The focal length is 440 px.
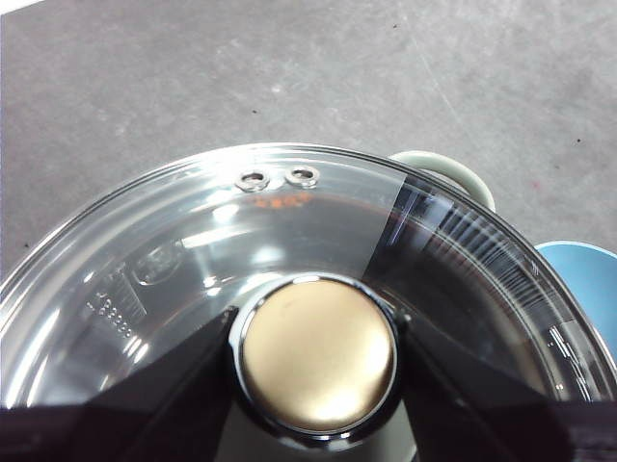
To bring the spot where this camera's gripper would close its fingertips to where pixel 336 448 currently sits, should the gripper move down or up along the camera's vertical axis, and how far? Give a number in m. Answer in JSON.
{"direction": "down", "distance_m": 0.019}

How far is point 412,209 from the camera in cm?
21.6

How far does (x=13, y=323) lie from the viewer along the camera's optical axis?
6.55 inches

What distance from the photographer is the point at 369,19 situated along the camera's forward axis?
53.3 centimetres

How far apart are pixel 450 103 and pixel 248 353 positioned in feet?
1.395

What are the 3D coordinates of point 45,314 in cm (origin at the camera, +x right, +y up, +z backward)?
(-10.5, -3.2, -17.2)

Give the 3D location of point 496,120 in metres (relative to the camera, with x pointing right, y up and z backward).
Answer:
(0.185, 0.114, -0.451)

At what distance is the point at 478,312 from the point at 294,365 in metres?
0.135

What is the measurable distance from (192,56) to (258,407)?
45.0 centimetres

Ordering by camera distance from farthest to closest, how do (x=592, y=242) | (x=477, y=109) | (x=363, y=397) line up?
(x=477, y=109) → (x=592, y=242) → (x=363, y=397)

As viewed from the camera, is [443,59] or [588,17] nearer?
[443,59]

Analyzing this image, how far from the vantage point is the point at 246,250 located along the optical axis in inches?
8.51

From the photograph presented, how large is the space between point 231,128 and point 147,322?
25.6cm

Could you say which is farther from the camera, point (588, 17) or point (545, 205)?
point (588, 17)

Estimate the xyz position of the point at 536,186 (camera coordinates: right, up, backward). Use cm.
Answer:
(20.4, 4.2, -40.6)

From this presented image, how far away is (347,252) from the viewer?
22.5 centimetres

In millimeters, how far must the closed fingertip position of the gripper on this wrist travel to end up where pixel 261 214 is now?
91

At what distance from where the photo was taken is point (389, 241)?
22.2 centimetres

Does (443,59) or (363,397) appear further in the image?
(443,59)

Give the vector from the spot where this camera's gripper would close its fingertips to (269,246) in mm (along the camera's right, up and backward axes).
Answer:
(-23, 19, -86)

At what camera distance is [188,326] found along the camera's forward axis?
20.9cm

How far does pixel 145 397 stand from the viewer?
8.1 cm

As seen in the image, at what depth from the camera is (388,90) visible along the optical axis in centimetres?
46.4

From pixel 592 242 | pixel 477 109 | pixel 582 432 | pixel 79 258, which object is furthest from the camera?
pixel 477 109

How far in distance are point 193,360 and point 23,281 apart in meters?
0.115

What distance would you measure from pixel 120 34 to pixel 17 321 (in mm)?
411

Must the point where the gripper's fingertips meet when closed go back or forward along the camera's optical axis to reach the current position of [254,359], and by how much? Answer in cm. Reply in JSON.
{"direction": "back", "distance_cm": 3.2}
